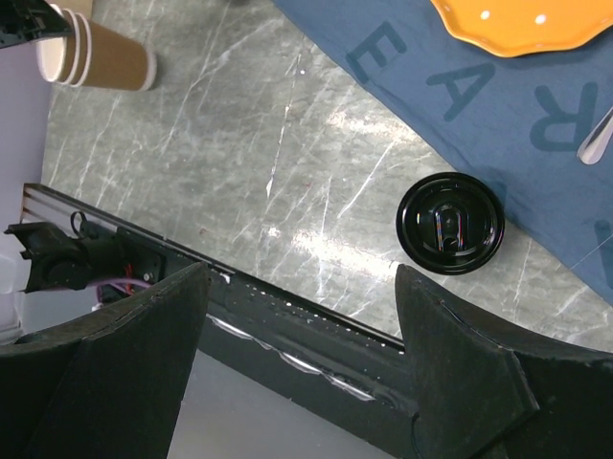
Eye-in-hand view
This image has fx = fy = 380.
> If I tell the robot to shift its gripper leftward in the camera frame, will that help it reach the black lid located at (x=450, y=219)?
no
> With the camera turning rightward, would whatever is at the centre of the current view leave the shot earlier or later than the black lid?
earlier
